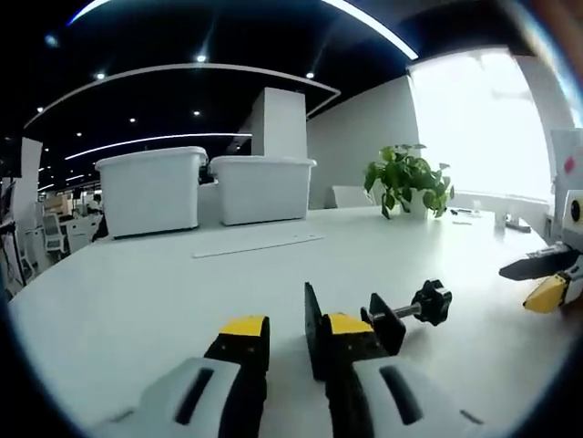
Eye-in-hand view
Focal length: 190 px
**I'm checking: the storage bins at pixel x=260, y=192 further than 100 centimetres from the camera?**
no

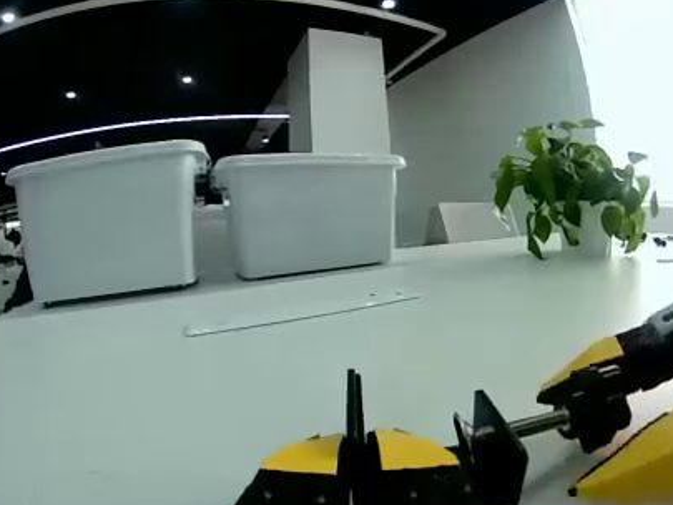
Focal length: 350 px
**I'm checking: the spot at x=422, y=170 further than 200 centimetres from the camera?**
yes

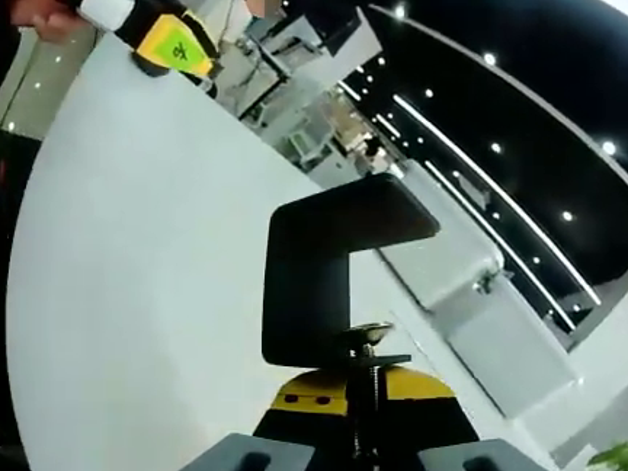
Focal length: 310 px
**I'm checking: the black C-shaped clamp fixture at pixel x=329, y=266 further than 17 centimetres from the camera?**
no

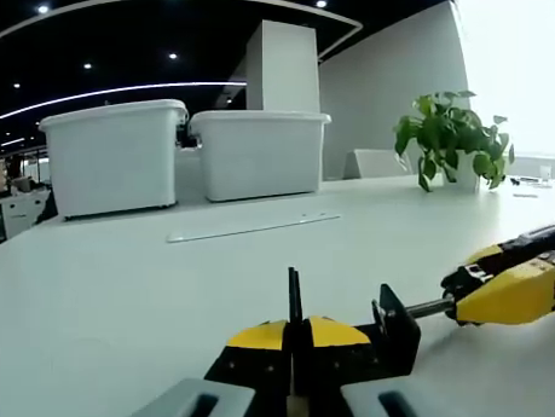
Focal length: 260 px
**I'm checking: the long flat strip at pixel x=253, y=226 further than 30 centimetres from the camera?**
yes

